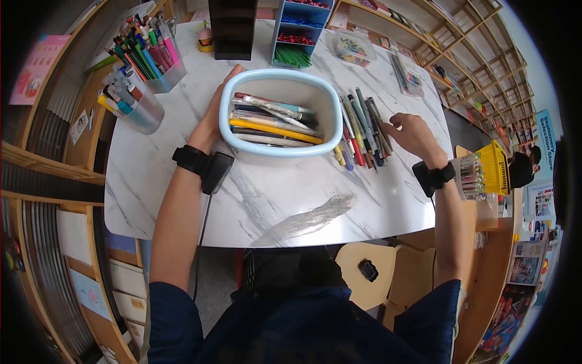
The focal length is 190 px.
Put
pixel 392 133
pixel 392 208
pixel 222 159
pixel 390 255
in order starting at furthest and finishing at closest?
1. pixel 390 255
2. pixel 392 208
3. pixel 392 133
4. pixel 222 159

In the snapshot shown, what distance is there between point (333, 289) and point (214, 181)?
0.374 meters

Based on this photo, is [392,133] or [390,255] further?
[390,255]

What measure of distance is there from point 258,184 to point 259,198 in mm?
25

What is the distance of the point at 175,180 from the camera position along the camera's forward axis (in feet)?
0.812

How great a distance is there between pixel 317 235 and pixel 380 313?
1387mm

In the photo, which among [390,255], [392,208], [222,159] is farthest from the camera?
[390,255]

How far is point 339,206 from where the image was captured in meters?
0.350

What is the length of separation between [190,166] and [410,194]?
0.473 metres

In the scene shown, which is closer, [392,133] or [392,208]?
[392,133]

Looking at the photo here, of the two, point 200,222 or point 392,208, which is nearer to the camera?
point 200,222

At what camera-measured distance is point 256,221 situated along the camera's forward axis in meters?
0.321

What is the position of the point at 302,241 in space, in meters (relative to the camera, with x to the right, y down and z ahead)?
(0.032, 0.106, 0.330)

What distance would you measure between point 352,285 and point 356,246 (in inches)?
6.41

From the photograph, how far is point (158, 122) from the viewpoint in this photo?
0.957 feet

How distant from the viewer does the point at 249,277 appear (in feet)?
1.419

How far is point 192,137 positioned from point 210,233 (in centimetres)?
16.5

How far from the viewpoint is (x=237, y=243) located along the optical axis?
0.311 metres

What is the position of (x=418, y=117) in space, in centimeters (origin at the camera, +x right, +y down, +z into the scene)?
(26.1, -12.8, 27.8)

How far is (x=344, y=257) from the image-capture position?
640 mm

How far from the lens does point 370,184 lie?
36.9 cm

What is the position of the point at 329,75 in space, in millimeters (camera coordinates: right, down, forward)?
(109, -261, 386)

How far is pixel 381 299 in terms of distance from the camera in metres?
0.644
